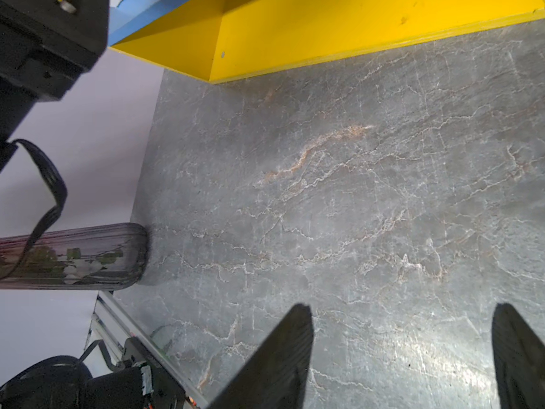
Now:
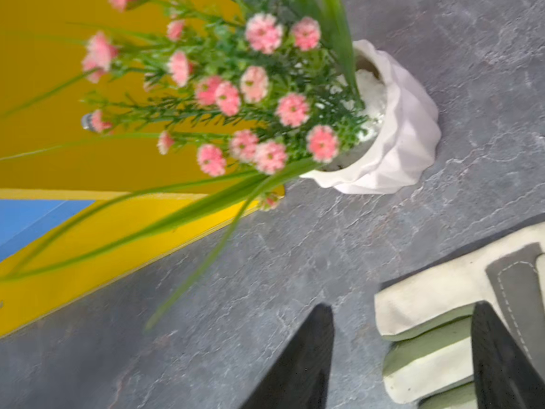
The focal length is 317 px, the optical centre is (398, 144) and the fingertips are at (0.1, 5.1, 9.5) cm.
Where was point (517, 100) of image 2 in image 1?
out of view
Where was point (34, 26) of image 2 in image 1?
out of view
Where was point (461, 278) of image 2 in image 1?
out of view
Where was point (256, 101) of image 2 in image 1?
out of view
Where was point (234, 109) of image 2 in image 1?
out of view
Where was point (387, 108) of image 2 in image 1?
out of view
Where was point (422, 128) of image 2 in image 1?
out of view
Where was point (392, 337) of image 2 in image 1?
out of view
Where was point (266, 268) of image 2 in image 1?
[508, 94]
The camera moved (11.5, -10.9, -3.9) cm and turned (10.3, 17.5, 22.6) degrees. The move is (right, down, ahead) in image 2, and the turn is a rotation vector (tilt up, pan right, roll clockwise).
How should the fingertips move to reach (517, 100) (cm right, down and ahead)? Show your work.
Match in image 1: out of view, so can't triangulate
Depth by eye ~ 22.4 cm
Right of the camera ~ 8.4 cm
Down from the camera ~ -2.9 cm
Offset = (right, down, depth) - fingertips = (8.4, -2.9, 22.4) - (0.1, 5.1, 9.5) = (8.3, -8.0, 12.9) cm
Would closing now pinch that exact spot? no
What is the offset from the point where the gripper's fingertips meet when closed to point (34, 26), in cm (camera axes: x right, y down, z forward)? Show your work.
Match in image 1: out of view, so can't triangulate
Depth by eye ~ 16.4 cm
Right of the camera ~ -18.9 cm
Down from the camera ~ -5.7 cm
Offset = (right, down, depth) - fingertips = (-18.9, -5.7, 16.4) - (0.1, 5.1, 9.5) = (-19.0, -10.8, 6.9) cm
Would closing now pinch that exact spot? no
